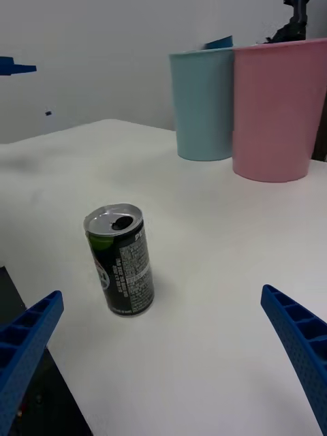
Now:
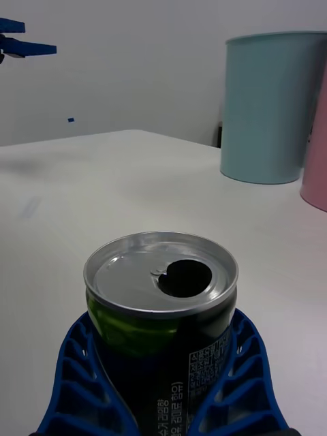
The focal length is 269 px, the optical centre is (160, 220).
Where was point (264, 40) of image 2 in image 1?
[193, 57]
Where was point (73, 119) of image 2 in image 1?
[50, 112]
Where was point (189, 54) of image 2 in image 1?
[154, 37]
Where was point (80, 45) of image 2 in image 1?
[48, 40]
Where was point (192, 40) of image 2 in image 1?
[155, 24]
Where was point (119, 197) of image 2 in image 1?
[101, 181]
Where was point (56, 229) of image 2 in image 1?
[59, 208]
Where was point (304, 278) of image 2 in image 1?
[217, 220]
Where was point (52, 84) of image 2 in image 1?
[27, 81]
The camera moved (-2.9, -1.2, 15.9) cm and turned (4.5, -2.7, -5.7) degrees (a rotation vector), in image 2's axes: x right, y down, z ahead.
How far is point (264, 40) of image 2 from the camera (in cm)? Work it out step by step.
Match in image 1: (193, 57)
Lens distortion: small
Without the rotation = (193, 57) rotated by (-4.5, 2.7, 5.7) degrees = (219, 88)
Disparity in y = 88 − 40 = 48 px
Pixels from centre = 88 − 220 = -132 px
Depth = (focal length × move down − pixels from centre × move ahead) / disparity = (269 × (-1.2) − (-132) × 15.9) / 48 = (-322.8 − (-2098.8)) / 48 = 1776 / 48 = 37.0 cm
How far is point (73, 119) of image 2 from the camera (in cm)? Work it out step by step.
Match in image 1: (50, 112)
Lens distortion: small
Without the rotation = (50, 112) rotated by (-4.5, 2.7, 5.7) degrees = (77, 128)
Disparity in y = 128 − 119 = 9 px, too small to triangulate
Depth by eye ≈ 135.8 cm
